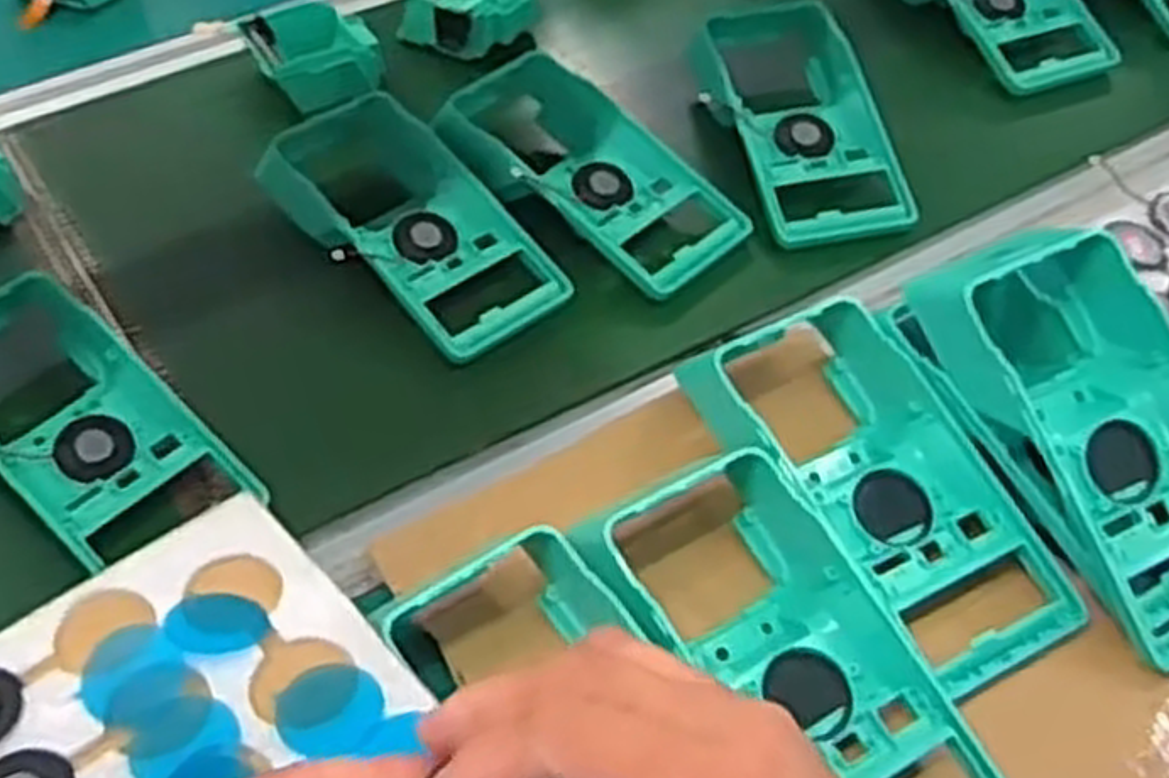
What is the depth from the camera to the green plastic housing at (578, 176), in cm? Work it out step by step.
Edges: (473, 79), (707, 275)
Actual span across the line of sight: about 17.0 cm
Apparent span = sqrt((707 - 473)^2 + (275 - 79)^2) = 305 px
Focal length: about 1270 px
Distance from the camera = focal length * actual span / apparent span = 1270 * 17.0 / 305 = 70.8 cm
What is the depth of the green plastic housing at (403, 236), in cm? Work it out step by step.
Edges: (306, 119), (518, 339)
Actual span across the line of sight: about 16.3 cm
Apparent span = sqrt((518 - 306)^2 + (339 - 119)^2) = 306 px
Distance from the camera = focal length * actual span / apparent span = 1270 * 16.3 / 306 = 67.7 cm
